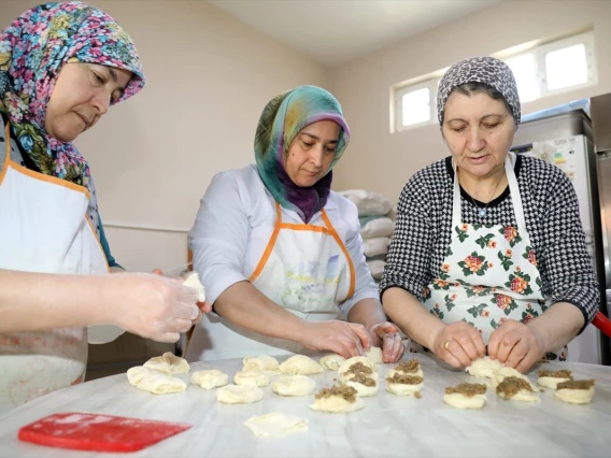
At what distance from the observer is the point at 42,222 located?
1.02m

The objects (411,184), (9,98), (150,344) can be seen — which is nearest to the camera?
(9,98)

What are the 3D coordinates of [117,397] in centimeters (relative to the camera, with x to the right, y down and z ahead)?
(-36, 32, 86)

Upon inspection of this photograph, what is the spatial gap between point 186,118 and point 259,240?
7.31ft

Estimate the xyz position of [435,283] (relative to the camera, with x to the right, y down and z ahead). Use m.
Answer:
(0.40, 0.17, 1.40)

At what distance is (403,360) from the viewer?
131 cm

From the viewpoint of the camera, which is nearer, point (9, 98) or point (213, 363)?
point (9, 98)

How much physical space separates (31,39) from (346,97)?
159 inches

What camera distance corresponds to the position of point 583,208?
2.86 m

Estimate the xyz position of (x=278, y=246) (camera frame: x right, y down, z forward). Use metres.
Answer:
(-0.09, 0.06, 1.55)

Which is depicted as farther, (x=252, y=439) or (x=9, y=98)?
(x=9, y=98)

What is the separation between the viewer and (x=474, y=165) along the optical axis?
132 cm

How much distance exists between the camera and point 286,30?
4205 millimetres

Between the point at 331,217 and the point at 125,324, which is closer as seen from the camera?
the point at 125,324

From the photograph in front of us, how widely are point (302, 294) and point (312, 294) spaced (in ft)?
0.12

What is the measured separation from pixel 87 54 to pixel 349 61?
412 centimetres

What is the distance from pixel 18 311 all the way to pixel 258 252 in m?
0.85

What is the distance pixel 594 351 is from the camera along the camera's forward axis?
2.71 meters

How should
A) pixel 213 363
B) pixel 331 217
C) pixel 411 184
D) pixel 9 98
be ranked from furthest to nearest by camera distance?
1. pixel 331 217
2. pixel 411 184
3. pixel 213 363
4. pixel 9 98

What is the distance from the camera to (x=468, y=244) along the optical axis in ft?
4.42

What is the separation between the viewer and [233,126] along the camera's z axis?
151 inches

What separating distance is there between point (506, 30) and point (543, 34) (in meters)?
0.30

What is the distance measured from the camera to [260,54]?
418 cm
